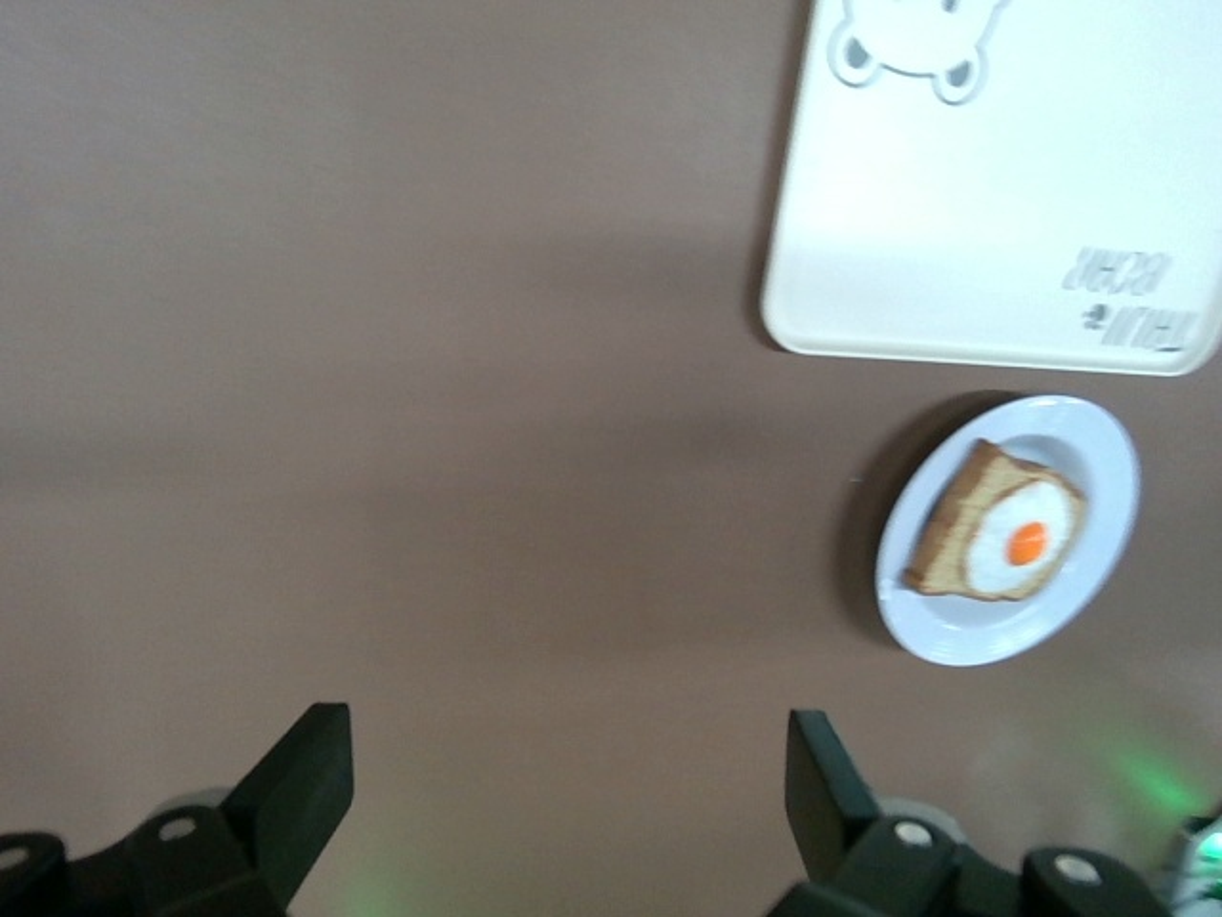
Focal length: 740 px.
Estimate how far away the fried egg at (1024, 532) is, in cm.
52.4
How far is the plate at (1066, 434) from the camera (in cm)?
52.5
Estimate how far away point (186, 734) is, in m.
0.46
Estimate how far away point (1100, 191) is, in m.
0.49
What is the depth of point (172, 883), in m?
0.09
